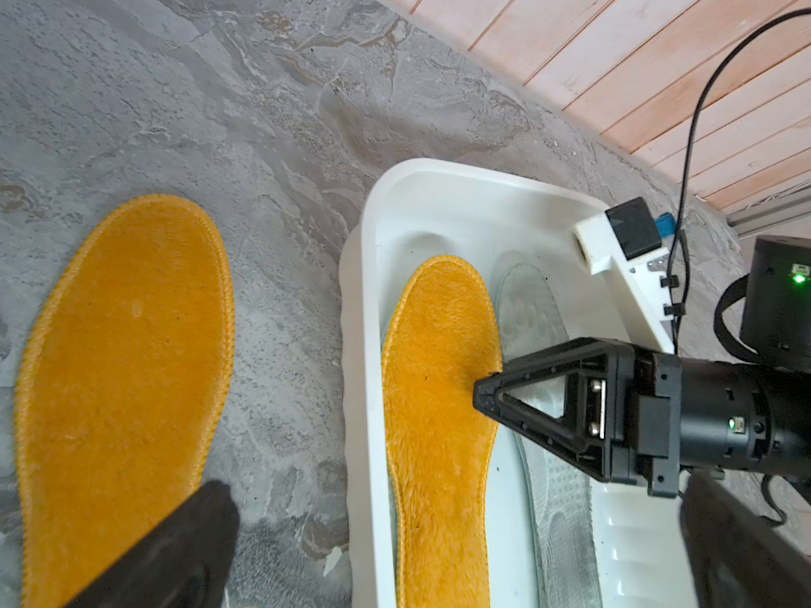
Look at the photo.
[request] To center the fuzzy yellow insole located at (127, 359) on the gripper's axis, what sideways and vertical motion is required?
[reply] 14.9 cm left, then 4.6 cm down.
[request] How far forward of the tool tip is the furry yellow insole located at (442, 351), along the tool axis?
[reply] 15.5 cm.
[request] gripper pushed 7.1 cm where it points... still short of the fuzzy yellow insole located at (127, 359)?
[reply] Yes.
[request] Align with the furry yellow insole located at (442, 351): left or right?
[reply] Left.
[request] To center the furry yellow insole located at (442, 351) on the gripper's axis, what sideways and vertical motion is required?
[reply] 1.1 cm left, then 9.2 cm down.
